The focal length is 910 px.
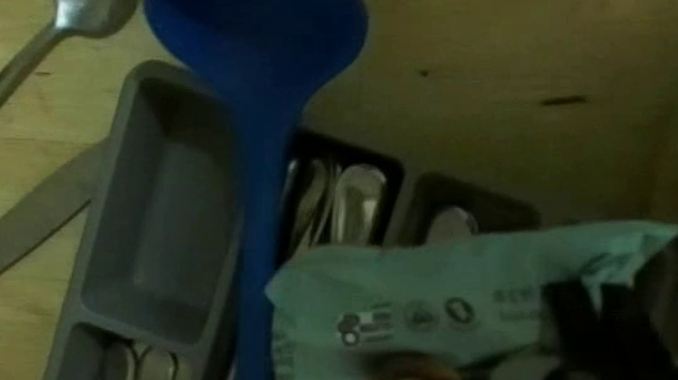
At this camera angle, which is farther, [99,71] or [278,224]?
[99,71]

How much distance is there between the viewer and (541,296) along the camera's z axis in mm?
161

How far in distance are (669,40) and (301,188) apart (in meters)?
0.179

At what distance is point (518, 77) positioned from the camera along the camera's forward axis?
41.8cm

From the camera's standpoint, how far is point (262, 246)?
38.7 cm

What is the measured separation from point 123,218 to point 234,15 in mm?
121

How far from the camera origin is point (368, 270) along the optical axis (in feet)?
0.563

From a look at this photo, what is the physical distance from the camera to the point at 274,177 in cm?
39.0

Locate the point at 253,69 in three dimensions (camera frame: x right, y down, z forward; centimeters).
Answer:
(-3.5, -5.0, 38.7)

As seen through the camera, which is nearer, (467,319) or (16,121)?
(467,319)

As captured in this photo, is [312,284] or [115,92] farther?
[115,92]

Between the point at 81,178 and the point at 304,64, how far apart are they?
14.5 cm

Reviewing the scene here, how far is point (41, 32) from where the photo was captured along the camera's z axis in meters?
0.457

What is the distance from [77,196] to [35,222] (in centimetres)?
2.7

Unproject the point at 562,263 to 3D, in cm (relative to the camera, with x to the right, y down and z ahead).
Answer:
(4.1, 1.3, 16.4)

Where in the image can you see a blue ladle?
(257, 20)

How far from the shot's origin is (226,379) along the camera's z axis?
426mm

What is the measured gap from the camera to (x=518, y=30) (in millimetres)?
417
